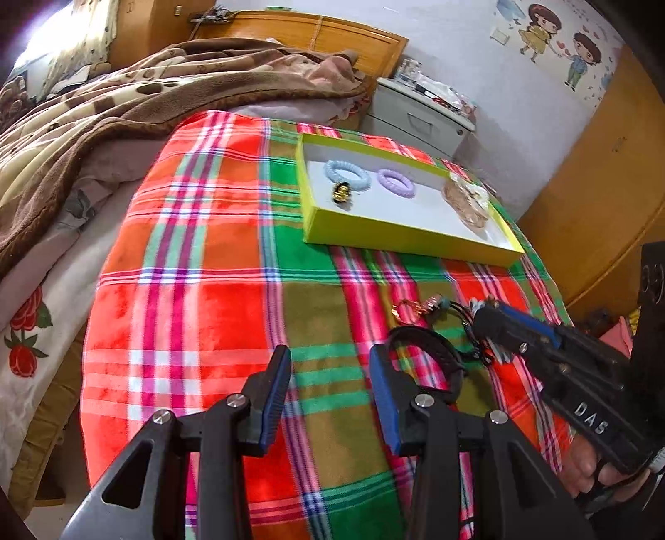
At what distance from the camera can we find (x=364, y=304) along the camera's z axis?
0.174m

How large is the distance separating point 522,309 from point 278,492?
30.3 centimetres

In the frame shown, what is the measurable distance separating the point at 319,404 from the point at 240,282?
88mm

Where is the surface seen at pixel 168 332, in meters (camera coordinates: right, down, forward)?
(-0.089, 0.026, 0.121)

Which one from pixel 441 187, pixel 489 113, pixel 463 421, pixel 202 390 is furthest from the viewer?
pixel 489 113

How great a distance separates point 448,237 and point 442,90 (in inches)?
41.37

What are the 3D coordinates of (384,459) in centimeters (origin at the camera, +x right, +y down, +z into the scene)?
(3.1, 9.7, 11.7)

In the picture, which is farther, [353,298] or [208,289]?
[353,298]

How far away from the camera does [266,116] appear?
0.445 meters

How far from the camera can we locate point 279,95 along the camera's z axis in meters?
0.453

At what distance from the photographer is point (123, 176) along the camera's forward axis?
0.914 feet

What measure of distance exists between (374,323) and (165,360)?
0.132 m

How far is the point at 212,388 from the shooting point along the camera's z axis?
114 millimetres

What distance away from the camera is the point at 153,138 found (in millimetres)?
284

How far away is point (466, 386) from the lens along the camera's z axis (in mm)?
159

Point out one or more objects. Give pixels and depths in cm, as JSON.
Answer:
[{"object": "plaid blanket", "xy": [200, 266], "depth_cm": 15.1}]

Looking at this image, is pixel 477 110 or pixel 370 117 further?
pixel 477 110

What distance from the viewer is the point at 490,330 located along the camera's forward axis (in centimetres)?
12.9
